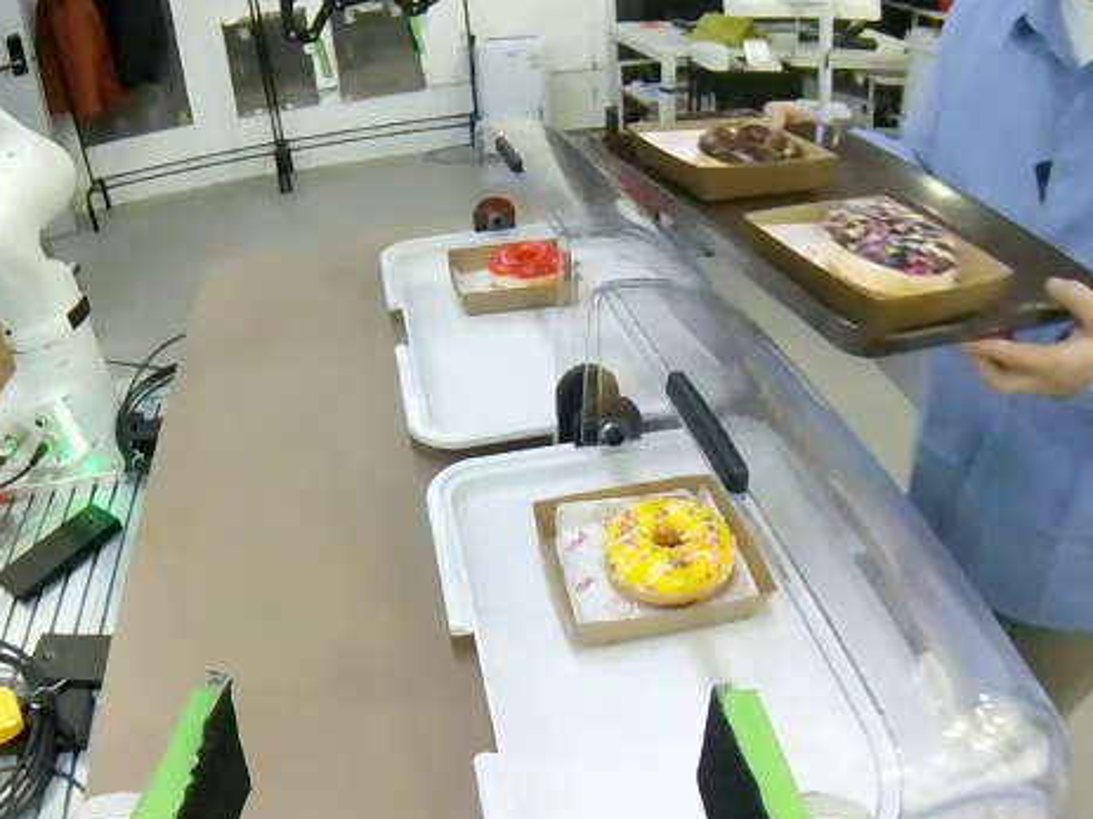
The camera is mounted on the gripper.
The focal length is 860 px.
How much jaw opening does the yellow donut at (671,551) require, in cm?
around 9.2 centimetres

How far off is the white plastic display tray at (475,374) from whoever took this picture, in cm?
around 83.8 centimetres

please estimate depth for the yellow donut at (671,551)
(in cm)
around 57.5 centimetres

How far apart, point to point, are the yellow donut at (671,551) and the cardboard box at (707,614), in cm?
around 5.2 centimetres

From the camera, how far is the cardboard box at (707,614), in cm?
around 54.7 centimetres

